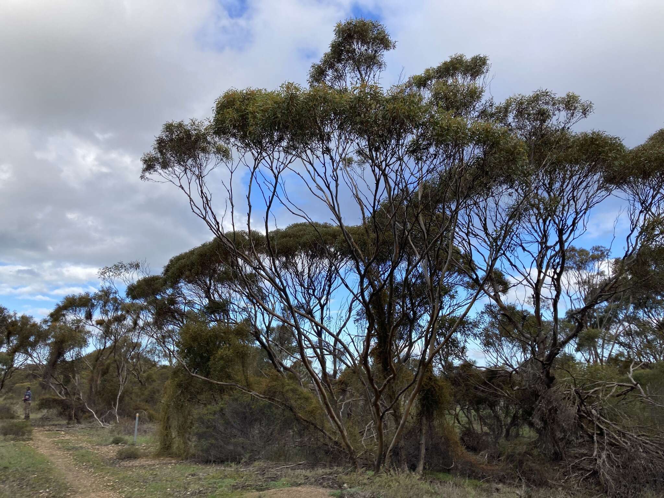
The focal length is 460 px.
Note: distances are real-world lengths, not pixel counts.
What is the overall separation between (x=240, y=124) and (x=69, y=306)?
23.8 meters

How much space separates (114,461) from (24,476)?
3631 millimetres

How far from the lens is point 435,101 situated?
10.8 metres

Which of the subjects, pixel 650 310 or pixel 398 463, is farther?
pixel 650 310

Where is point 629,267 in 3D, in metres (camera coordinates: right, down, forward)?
(9.17, 0.56, 14.25)

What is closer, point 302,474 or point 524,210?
point 302,474

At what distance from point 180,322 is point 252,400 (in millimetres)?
10518

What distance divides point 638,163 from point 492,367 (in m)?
7.66

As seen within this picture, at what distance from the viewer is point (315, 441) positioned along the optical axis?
39.6ft

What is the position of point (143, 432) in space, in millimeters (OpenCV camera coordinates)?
(-8915, 8654, 21891)

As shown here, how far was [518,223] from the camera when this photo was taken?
13.5m

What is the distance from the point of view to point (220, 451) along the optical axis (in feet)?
41.9

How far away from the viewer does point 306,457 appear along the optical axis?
472 inches

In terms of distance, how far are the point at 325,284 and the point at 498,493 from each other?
33.7ft

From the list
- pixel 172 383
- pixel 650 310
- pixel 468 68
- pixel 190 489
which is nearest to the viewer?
pixel 190 489

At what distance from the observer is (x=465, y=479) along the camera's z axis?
11.4m

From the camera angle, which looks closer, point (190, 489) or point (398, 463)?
point (190, 489)

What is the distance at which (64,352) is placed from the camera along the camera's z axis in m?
27.2

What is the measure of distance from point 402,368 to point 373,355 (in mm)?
913

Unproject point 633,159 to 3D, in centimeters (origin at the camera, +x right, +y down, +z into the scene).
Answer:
(809, -242, 1244)

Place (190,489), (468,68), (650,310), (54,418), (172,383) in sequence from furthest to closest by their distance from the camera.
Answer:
(54,418)
(650,310)
(172,383)
(468,68)
(190,489)

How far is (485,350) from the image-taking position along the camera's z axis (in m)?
16.3

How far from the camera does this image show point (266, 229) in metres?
10.0
